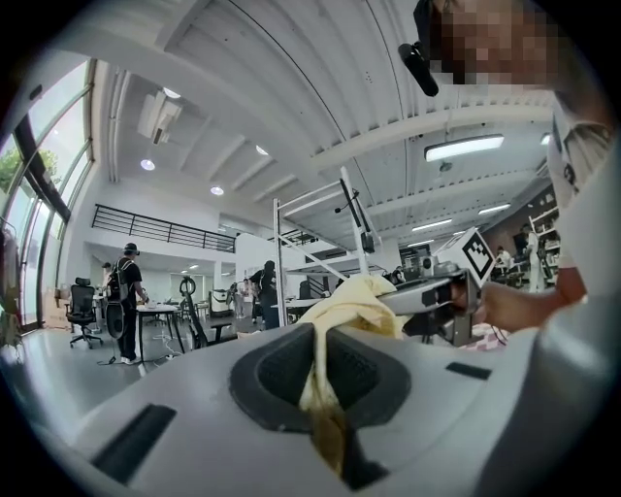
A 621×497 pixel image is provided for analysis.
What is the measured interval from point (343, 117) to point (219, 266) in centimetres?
708.9

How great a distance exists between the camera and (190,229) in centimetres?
526.8

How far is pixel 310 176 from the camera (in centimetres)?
181.0

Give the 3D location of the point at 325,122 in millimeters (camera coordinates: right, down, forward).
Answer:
(158, -1378, 1302)

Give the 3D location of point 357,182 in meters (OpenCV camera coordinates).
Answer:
(0.816, -1.169, 2.371)

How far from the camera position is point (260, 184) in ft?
22.901

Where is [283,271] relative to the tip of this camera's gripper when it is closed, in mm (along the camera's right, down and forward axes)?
(-208, 115, 939)

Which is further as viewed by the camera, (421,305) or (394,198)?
(394,198)

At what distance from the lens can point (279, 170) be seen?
6.158 meters

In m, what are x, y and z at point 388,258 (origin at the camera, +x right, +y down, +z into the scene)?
(3.224, 0.432, 5.645)

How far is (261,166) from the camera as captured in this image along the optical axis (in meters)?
5.809

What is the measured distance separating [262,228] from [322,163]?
8.069m

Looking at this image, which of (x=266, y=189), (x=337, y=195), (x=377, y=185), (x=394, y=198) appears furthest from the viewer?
(x=266, y=189)

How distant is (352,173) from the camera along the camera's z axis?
7.030 ft

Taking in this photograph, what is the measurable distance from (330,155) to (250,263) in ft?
17.830

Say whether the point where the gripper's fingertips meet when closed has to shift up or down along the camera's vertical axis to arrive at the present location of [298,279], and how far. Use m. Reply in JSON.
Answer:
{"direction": "down", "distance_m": 1.047}

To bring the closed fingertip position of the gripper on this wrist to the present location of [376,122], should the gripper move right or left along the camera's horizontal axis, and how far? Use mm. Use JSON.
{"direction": "right", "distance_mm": 742}

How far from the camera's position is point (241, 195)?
7582 millimetres

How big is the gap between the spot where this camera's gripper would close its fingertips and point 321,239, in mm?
1689

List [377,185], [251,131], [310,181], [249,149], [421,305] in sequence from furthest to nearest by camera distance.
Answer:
[249,149] → [377,185] → [310,181] → [251,131] → [421,305]

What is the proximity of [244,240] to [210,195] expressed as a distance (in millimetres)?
2909

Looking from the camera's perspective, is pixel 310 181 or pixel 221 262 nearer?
pixel 310 181

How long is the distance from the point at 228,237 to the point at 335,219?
702.0cm

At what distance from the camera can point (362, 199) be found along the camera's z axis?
2953 millimetres

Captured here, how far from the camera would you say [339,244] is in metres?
2.210

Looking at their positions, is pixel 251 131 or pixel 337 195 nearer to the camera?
pixel 337 195

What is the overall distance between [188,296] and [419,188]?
402.1 cm
